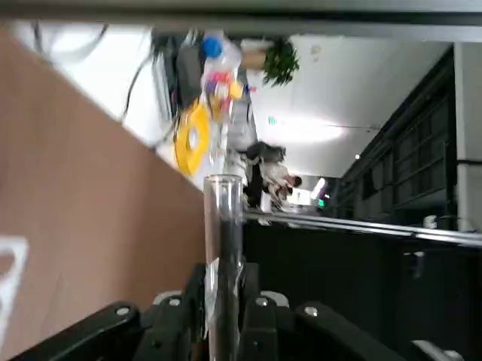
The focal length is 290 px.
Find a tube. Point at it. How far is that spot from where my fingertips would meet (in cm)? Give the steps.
Where the fingertips would meet: at (226, 279), depth ≈ 15.6 cm
Tube: at (223, 204), depth ≈ 13.4 cm
Forward = object depth - fingertip depth = 13.4 - 15.6 = -2.2 cm
Right of the fingertips ≈ 0.0 cm
Down from the fingertips ≈ -4.1 cm
Total distance = √(forward² + right² + down²) = √((-2.2)² + 0.0² + (-4.1)²) = 4.7 cm
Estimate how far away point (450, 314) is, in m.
1.144
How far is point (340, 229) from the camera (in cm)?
128.2
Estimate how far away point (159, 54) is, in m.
0.596
